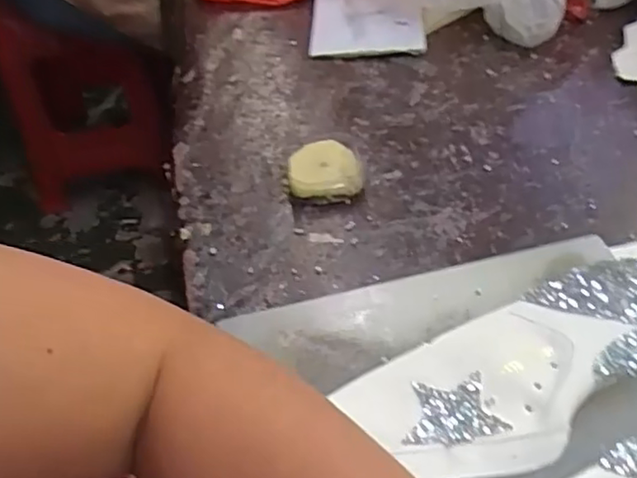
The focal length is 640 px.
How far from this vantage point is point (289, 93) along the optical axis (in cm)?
66.2

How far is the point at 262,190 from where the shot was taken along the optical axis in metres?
0.565

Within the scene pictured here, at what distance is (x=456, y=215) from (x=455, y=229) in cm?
1.5

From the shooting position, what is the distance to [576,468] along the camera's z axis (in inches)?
12.90

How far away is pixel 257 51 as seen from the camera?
73.1cm

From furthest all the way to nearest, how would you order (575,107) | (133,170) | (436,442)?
(133,170)
(575,107)
(436,442)

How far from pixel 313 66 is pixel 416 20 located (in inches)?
5.40

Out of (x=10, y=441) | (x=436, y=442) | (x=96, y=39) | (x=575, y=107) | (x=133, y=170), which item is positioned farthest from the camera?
(x=133, y=170)

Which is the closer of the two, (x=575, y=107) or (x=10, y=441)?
(x=10, y=441)

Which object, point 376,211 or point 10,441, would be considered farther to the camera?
point 376,211

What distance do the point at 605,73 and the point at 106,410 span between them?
0.605 metres

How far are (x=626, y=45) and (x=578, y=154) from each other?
20.3 cm

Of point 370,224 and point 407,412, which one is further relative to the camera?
point 370,224

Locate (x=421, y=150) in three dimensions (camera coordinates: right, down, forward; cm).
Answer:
(9.6, -8.2, 58.8)

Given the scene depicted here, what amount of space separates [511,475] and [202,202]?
0.342 m

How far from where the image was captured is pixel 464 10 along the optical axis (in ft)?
2.326

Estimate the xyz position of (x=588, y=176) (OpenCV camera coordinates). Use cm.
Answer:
(23.8, -5.5, 54.9)

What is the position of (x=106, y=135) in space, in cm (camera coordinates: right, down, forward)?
(-53.3, -26.0, 163.0)

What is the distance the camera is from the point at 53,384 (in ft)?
0.811

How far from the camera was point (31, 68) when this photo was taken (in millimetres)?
1422

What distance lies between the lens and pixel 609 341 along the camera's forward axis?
355 millimetres

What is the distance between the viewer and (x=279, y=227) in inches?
20.89

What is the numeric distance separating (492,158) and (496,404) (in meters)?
0.288
